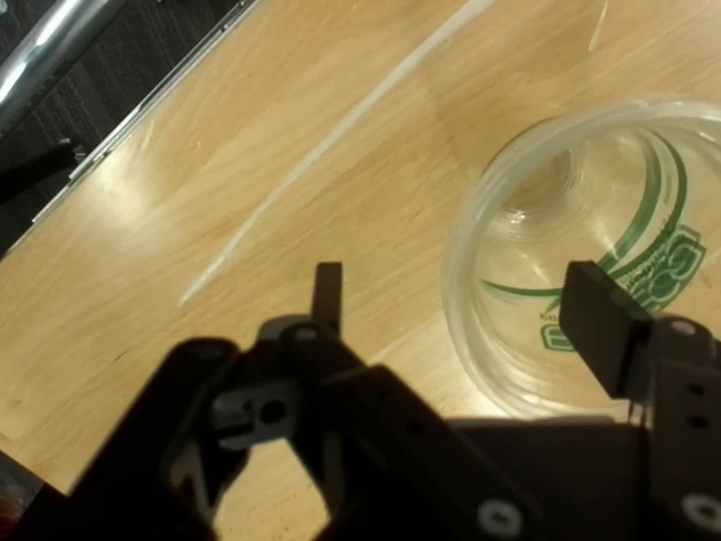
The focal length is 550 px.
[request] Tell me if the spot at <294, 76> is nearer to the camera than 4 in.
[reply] no
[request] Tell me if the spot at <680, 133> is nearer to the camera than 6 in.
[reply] no
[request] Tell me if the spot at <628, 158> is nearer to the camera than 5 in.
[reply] no
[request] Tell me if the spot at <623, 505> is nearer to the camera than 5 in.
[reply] yes
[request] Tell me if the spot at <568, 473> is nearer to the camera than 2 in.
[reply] no
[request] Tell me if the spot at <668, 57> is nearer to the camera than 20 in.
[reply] yes
